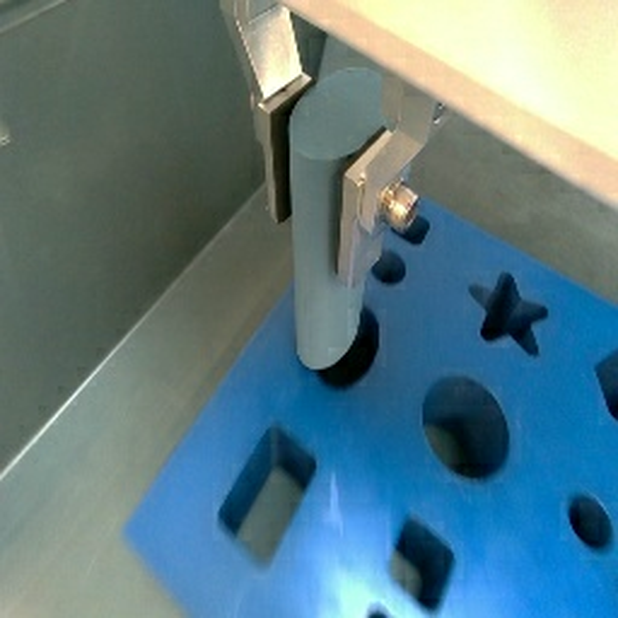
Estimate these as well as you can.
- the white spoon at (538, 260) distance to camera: not in the image
- blue block (x, y): (365, 496)
